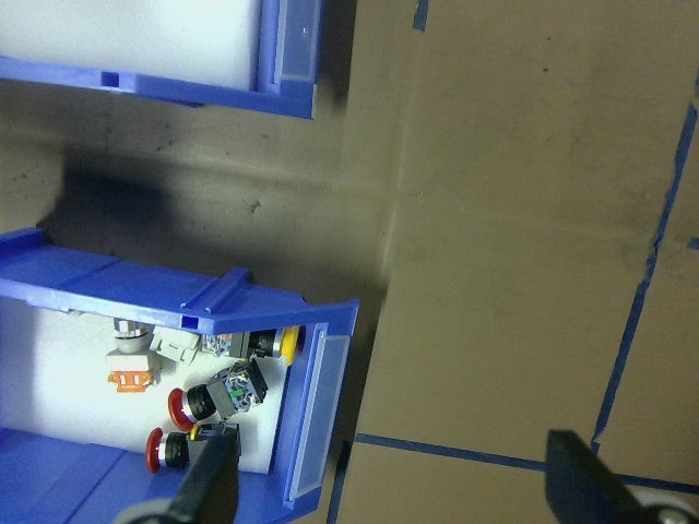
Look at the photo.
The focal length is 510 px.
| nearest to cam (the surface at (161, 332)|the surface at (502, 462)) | The surface at (161, 332) |
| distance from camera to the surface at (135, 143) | 43.2 cm |
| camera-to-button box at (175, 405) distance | 43.7 cm |
